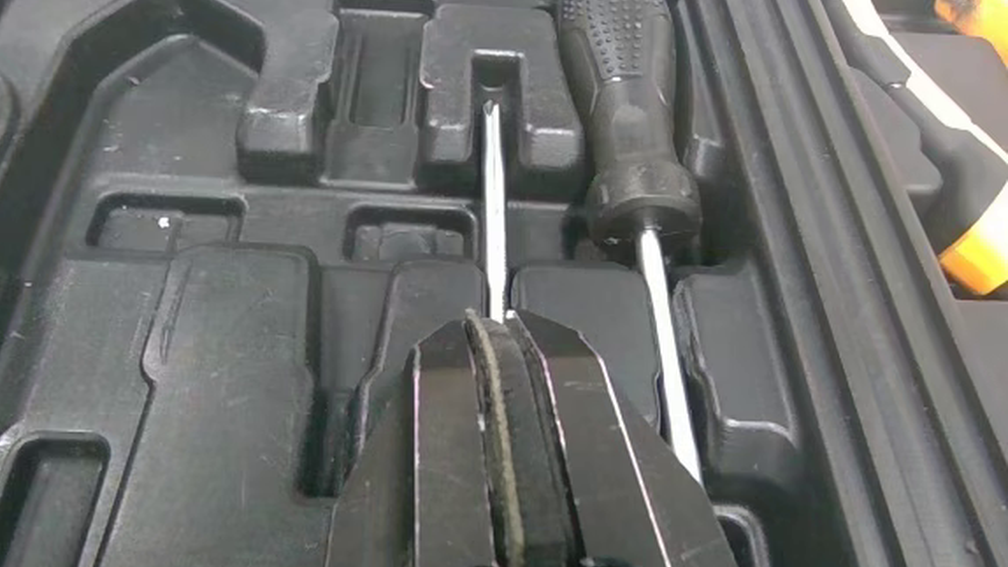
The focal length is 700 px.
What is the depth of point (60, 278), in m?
0.119
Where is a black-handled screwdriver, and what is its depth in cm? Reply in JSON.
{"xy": [615, 23], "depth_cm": 14.8}
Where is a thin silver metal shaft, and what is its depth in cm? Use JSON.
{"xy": [650, 260], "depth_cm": 12.1}
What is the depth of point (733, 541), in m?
0.104
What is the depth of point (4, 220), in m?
0.119
